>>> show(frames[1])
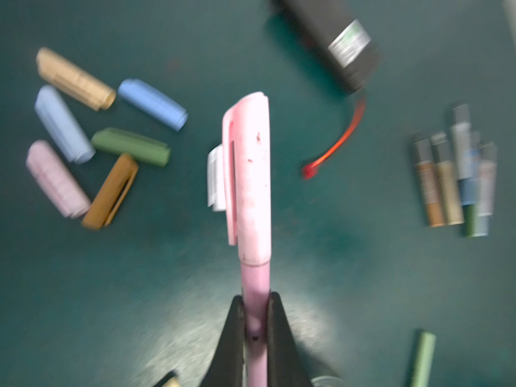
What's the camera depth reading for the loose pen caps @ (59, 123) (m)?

0.163 meters from the camera.

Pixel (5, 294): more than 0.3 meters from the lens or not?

no

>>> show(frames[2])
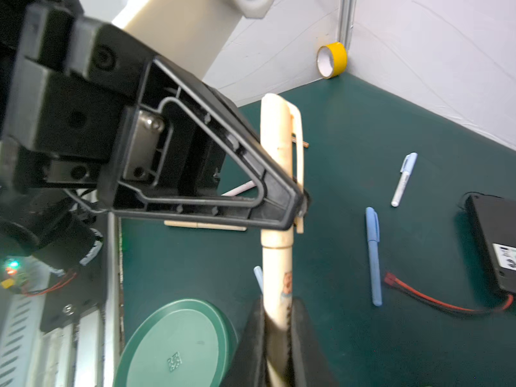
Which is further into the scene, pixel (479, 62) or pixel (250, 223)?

Pixel (479, 62) is the farther one.

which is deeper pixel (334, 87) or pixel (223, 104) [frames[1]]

I think pixel (334, 87).

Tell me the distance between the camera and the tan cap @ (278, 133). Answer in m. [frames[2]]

0.088 meters, roughly.

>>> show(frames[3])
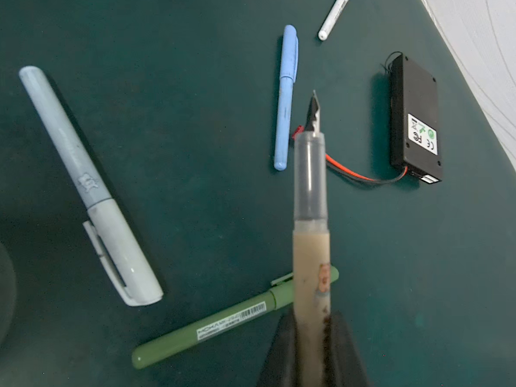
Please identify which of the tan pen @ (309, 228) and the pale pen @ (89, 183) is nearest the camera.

The closer one is the tan pen.

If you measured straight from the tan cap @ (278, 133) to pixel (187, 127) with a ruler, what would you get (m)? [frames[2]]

About 0.042 meters apart.

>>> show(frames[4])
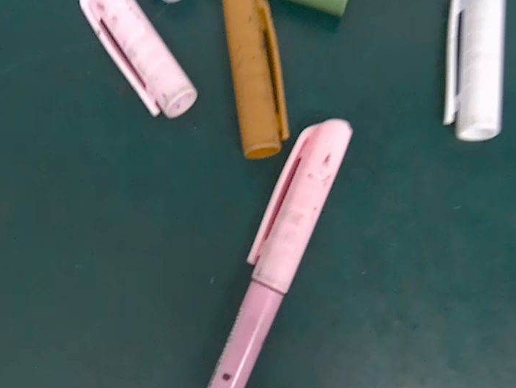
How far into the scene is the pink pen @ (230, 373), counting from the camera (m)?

The camera is 0.155 meters from the pink pen @ (230, 373).

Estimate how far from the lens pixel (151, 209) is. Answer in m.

Depth: 0.176 meters.

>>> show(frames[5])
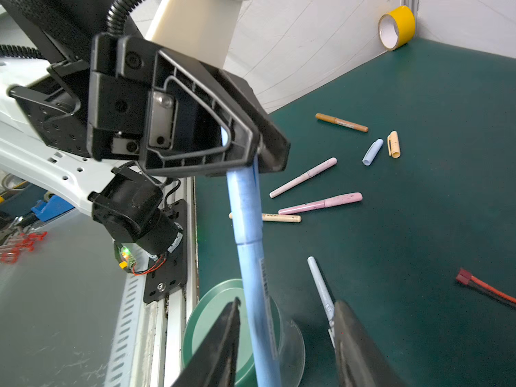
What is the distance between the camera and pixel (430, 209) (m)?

It's 0.292 meters away.

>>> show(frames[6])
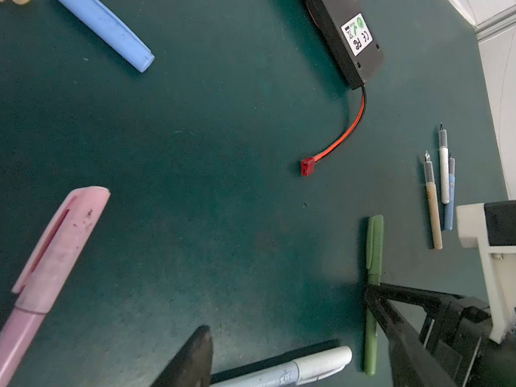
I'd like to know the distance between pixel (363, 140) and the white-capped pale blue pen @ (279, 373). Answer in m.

They're about 0.226 meters apart.

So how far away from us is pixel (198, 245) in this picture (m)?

0.202 meters.

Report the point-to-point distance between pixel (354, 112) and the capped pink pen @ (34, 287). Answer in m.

It comes to 0.294 meters.

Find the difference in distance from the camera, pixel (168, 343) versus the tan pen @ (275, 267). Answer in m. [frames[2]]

by 0.089 meters

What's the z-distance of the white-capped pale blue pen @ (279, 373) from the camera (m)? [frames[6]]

Maybe 0.208 meters.

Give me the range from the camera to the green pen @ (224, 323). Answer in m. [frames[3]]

Its depth is about 0.187 meters.

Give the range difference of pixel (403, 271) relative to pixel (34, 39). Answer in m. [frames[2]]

0.200 meters behind.

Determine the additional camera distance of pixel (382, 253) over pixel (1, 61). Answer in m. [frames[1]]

About 0.105 meters further away.

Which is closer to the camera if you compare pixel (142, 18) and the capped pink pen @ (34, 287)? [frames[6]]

That's the capped pink pen @ (34, 287).

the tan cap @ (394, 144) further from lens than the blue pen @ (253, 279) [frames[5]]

yes

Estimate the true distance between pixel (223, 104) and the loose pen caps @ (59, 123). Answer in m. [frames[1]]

Straight line: 0.137 meters.

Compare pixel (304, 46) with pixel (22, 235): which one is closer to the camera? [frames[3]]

Pixel (22, 235) is nearer the lens.

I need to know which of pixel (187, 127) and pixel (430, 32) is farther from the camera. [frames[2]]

Pixel (430, 32) is the more distant one.

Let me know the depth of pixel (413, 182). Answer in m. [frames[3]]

0.312 meters.

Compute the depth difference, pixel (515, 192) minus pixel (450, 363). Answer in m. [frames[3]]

0.154 meters.

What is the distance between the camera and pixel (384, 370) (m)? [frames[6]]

I'd say 0.278 meters.

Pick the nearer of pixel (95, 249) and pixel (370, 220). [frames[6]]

Pixel (95, 249) is nearer the lens.

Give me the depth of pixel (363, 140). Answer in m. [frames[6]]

Approximately 0.315 meters.

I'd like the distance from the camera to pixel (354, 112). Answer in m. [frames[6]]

That's 0.316 meters.

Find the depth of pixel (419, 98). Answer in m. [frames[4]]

The depth is 0.184 meters.

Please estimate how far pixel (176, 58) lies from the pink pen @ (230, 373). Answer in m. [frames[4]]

Approximately 0.107 meters.

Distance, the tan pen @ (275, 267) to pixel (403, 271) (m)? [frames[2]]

They're about 0.279 meters apart.

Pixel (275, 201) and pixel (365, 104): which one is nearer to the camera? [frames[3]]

Pixel (275, 201), it seems.

